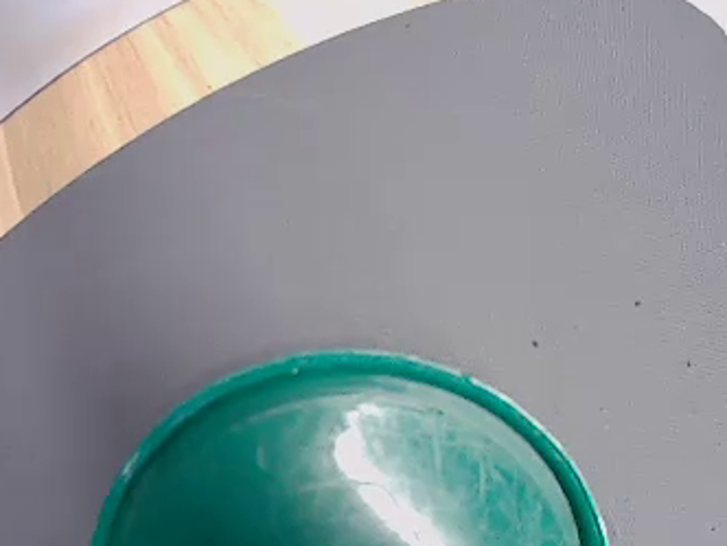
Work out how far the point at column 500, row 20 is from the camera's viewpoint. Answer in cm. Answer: Approx. 11.6cm
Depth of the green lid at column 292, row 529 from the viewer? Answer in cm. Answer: Approx. 8.8cm
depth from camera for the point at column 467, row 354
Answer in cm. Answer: Approx. 9.8cm
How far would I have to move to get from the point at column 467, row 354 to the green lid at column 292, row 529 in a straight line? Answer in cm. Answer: Approx. 3.9cm
